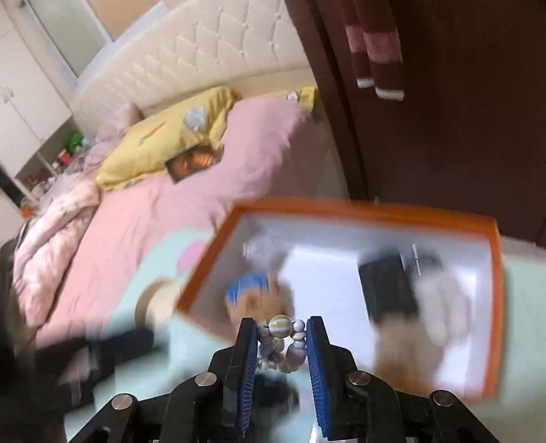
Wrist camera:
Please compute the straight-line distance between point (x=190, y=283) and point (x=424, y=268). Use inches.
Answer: 7.8 in
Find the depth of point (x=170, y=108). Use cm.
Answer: 94.7 cm
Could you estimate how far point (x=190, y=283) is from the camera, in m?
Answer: 0.230 m
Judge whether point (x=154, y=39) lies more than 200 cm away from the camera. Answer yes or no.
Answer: no
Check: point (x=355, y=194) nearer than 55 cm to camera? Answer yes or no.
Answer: no
